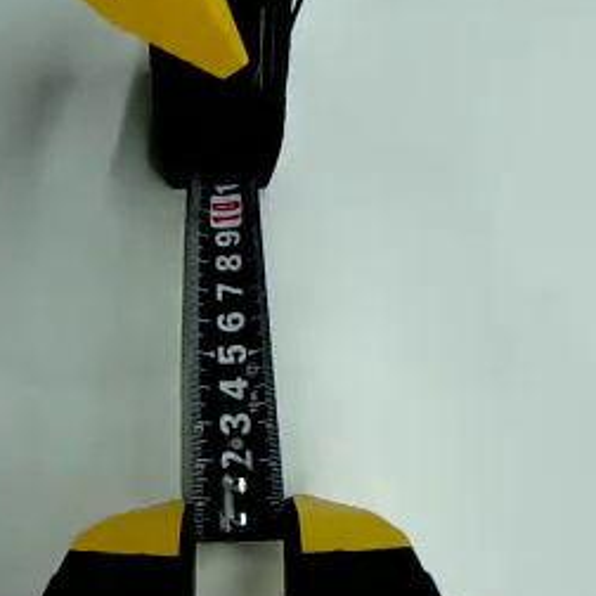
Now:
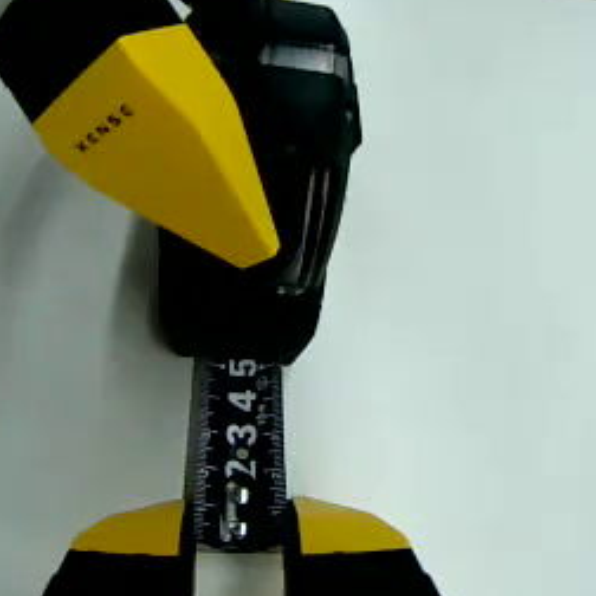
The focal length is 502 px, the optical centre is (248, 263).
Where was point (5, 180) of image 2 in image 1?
[14, 96]
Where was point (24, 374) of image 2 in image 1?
[37, 235]
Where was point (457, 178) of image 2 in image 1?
[406, 71]
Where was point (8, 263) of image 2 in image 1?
[20, 155]
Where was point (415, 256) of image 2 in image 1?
[368, 127]
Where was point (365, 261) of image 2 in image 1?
[324, 131]
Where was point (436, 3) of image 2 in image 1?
out of view
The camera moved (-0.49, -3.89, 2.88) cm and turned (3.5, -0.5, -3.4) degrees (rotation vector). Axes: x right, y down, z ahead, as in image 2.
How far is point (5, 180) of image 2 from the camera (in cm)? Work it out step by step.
Same point in image 1: (14, 96)
Lens distortion: too large to triangulate
Depth by eye ≈ 18.6 cm
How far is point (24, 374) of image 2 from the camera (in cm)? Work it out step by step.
Same point in image 1: (37, 235)
Lens distortion: too large to triangulate
Depth by eye ≈ 14.3 cm
